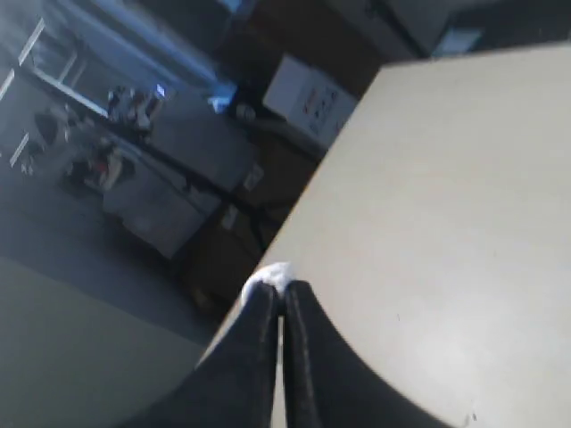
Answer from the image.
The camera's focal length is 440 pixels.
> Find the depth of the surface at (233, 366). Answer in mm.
76 mm.
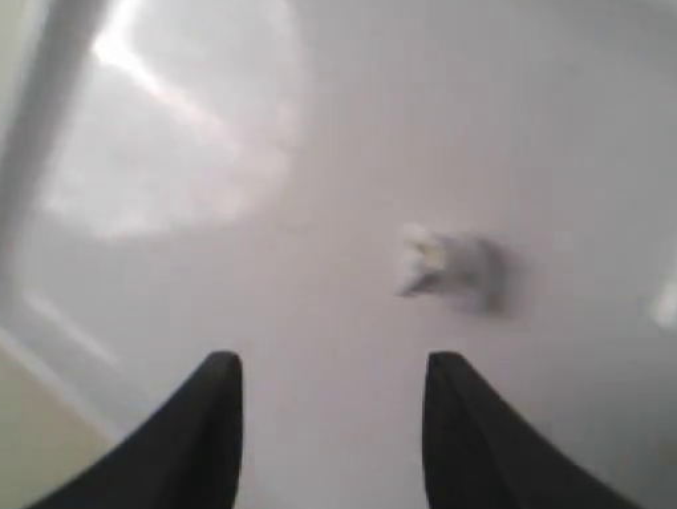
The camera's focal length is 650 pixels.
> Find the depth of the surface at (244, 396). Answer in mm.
190 mm.
